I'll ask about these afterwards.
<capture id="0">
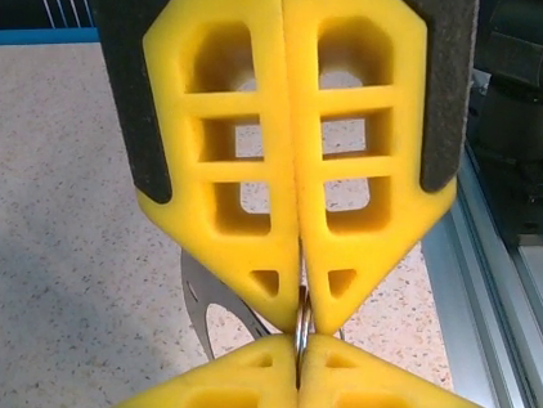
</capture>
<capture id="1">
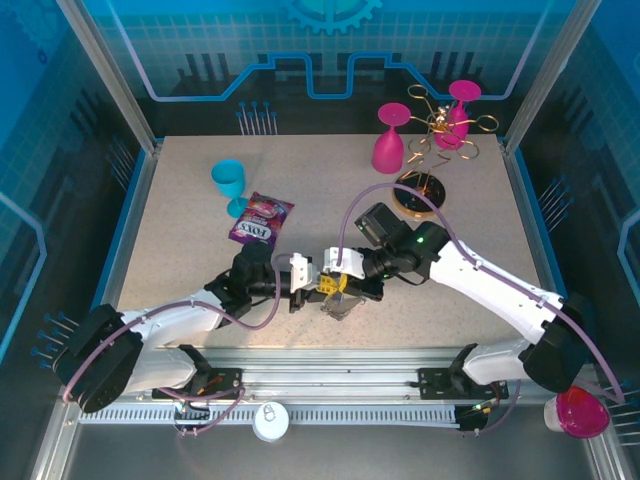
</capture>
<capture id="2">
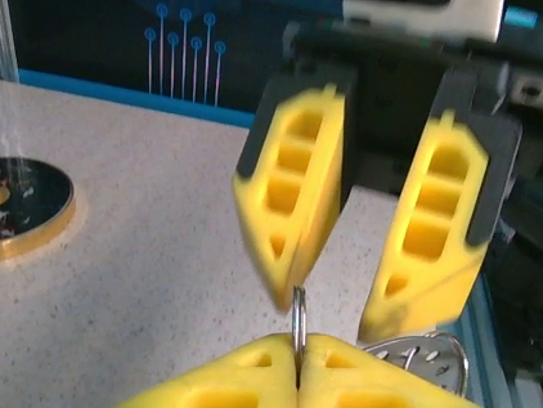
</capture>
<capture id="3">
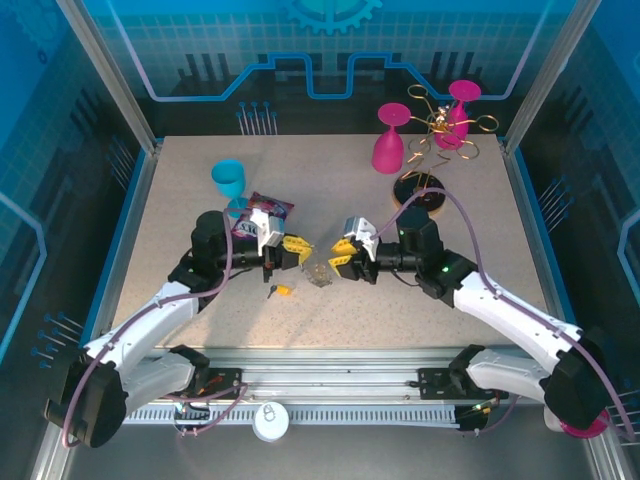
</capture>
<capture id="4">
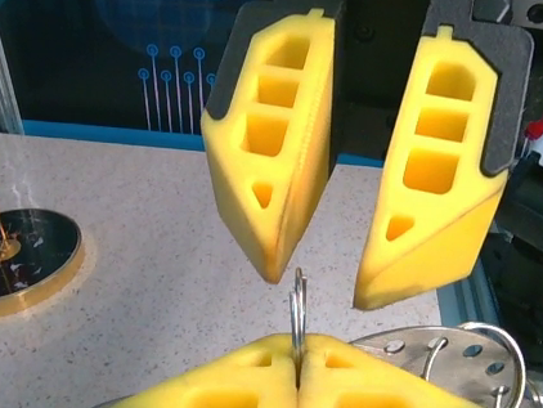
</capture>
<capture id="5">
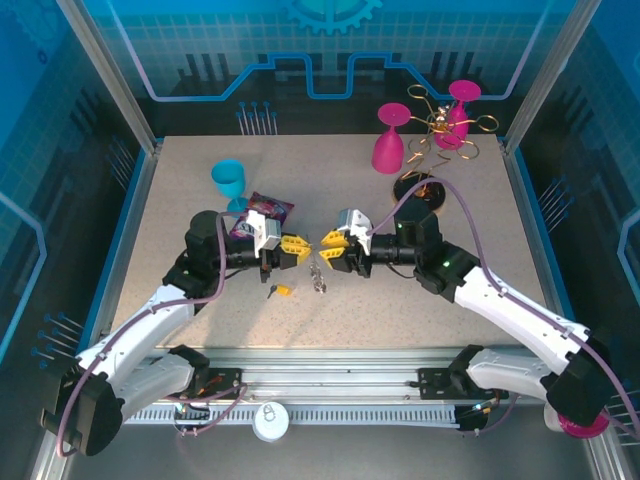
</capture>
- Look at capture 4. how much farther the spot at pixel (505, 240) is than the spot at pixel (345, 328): 9 centimeters
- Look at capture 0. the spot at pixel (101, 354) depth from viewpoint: 29 centimeters
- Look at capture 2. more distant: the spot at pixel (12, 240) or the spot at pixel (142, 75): the spot at pixel (142, 75)
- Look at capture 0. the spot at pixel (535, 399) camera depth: 26 centimeters
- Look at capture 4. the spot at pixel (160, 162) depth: 73 centimeters
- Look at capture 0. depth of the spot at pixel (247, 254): 8 centimeters
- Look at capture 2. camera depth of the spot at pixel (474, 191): 13 centimeters
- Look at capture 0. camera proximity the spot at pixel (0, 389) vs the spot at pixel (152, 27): the spot at pixel (152, 27)
